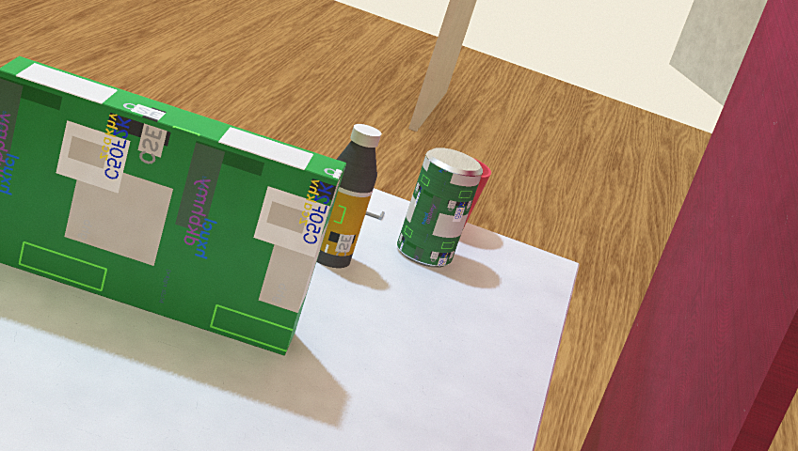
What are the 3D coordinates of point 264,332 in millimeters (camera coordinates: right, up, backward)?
(-122, -97, -1207)

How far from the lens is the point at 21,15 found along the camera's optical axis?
4579mm

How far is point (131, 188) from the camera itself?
3.842 ft

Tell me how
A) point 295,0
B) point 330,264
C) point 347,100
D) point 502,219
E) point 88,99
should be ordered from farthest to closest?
point 295,0
point 347,100
point 502,219
point 330,264
point 88,99

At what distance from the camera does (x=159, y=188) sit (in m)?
1.168

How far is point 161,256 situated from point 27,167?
0.141 meters

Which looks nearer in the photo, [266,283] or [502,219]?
[266,283]

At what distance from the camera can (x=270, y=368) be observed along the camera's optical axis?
3.891ft

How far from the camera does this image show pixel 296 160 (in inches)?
45.65

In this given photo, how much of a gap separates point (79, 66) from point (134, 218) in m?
3.255

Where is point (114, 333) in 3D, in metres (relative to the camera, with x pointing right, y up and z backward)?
(-0.250, -0.095, -1.163)

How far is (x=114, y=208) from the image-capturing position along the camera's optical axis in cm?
118.0

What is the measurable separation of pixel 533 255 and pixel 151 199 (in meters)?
0.585

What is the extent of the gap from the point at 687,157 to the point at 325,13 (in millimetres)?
1679

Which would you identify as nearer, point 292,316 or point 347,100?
point 292,316

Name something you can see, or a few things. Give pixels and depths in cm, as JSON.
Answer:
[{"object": "can", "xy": [439, 207], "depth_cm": 145.6}]

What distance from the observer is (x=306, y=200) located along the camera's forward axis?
1155 millimetres

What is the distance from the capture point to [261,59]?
4.927 metres
